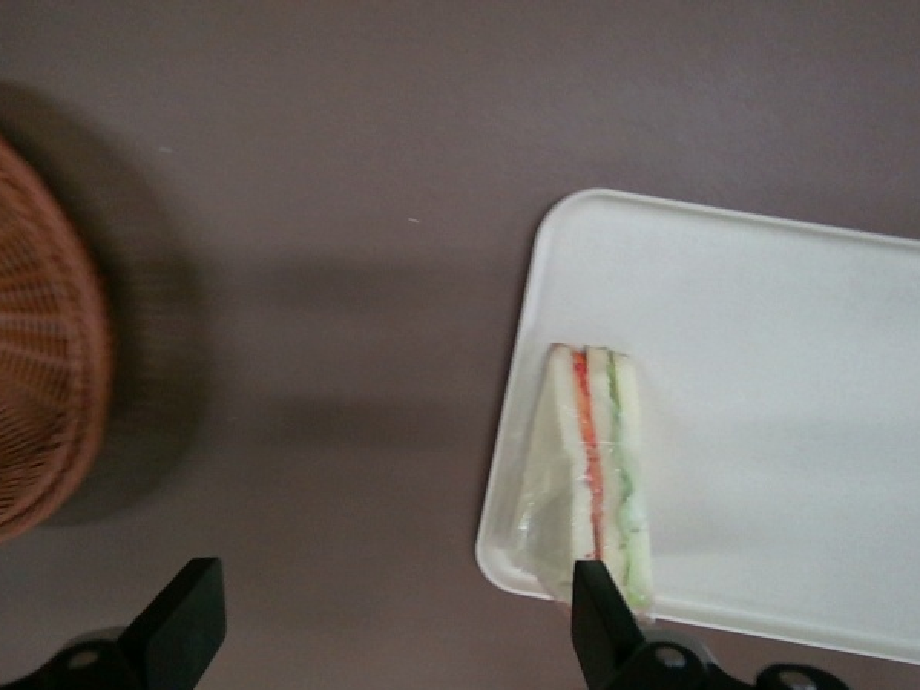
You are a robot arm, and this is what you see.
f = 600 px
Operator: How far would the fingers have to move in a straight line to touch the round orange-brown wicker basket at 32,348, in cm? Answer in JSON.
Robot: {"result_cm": 33.1}
